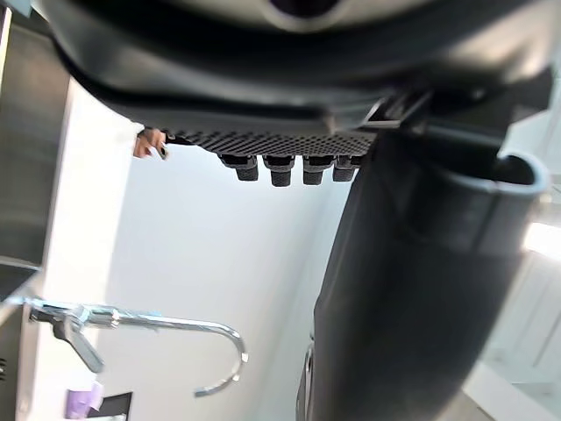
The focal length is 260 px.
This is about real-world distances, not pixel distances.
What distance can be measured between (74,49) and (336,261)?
63 millimetres

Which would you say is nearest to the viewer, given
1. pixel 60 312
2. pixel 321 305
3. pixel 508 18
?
pixel 508 18

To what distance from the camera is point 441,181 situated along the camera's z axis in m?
0.042

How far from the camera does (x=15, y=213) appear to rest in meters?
0.432

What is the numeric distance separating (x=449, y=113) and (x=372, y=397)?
2.34 inches

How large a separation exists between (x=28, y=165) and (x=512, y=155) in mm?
612

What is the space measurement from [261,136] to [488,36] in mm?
51

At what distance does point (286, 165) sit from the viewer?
13.4cm

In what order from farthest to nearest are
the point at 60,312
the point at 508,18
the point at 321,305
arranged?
1. the point at 60,312
2. the point at 321,305
3. the point at 508,18

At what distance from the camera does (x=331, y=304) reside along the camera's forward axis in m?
0.062

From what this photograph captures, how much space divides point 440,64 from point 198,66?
39 millimetres

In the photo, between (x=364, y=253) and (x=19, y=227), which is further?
(x=19, y=227)

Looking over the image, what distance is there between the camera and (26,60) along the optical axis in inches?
14.89

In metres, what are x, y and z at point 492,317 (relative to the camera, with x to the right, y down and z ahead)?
(0.035, 0.016, 0.046)

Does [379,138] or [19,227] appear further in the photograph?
[19,227]

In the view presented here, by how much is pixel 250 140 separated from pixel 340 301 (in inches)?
2.08

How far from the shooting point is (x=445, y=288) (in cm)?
4.6

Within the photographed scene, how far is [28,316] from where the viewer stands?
0.430 metres

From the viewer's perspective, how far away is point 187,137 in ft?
0.236

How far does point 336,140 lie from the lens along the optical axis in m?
0.075

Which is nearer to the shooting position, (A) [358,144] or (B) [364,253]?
(B) [364,253]

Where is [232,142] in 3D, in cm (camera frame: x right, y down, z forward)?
(-1.9, -2.6, 8.0)

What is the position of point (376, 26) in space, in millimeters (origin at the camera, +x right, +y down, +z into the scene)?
(12, -29, 38)
